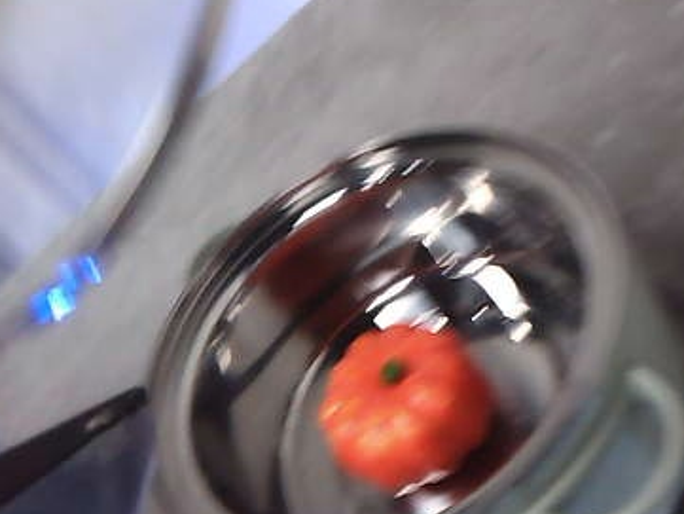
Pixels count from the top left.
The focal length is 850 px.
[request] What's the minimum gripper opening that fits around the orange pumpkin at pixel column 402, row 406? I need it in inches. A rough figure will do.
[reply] Around 3 inches.
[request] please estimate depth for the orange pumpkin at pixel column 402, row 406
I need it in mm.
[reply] Around 382 millimetres.
